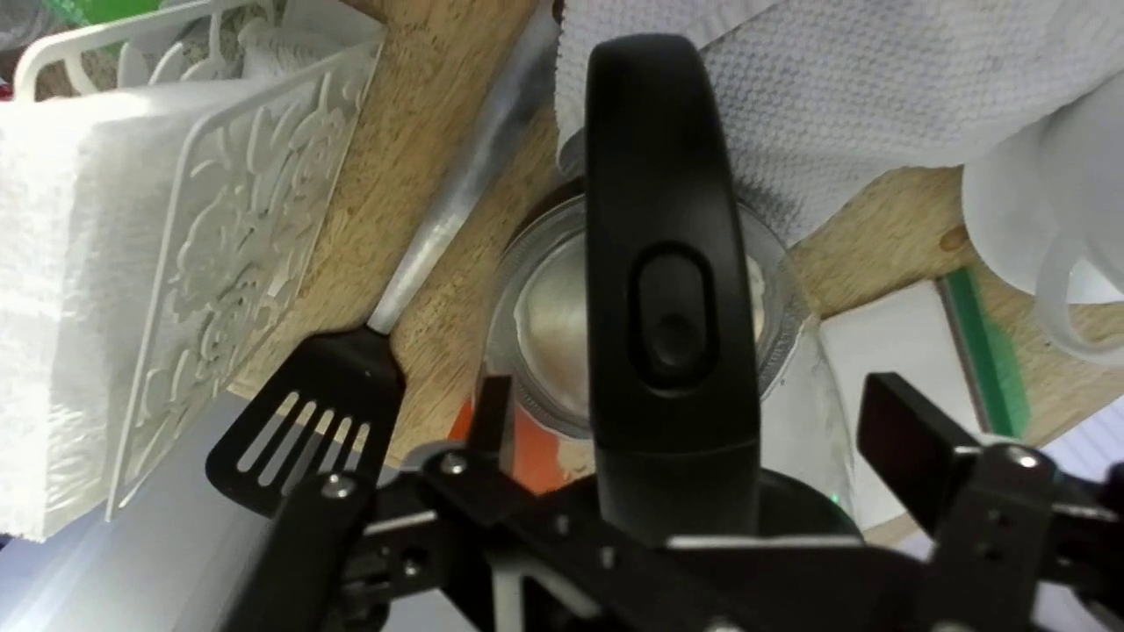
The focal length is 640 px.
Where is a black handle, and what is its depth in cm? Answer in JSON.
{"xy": [672, 211], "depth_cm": 14.2}
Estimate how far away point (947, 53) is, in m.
0.231
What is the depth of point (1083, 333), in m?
0.346
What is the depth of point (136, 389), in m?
0.180
